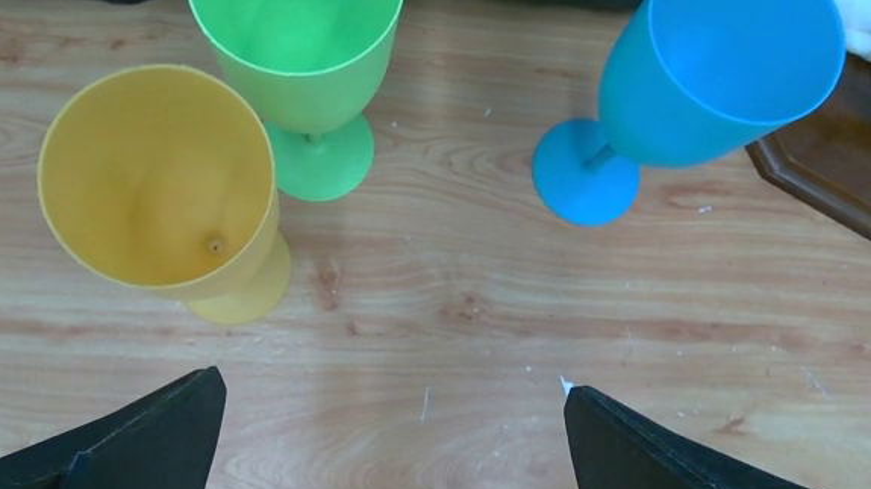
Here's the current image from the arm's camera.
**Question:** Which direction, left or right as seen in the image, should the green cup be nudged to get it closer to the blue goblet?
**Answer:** right

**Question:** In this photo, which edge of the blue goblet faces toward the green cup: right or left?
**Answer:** left

